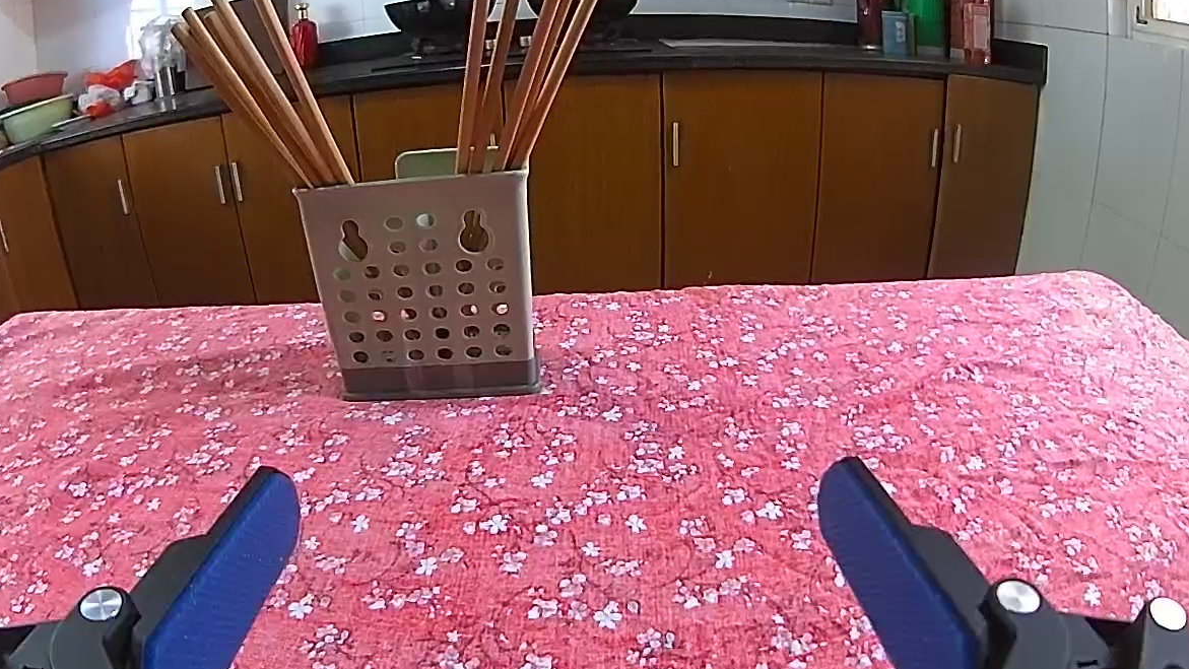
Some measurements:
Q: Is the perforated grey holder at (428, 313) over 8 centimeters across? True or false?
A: True.
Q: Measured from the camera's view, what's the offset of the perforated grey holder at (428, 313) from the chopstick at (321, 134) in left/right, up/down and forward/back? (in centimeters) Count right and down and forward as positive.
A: [5, 10, 5]
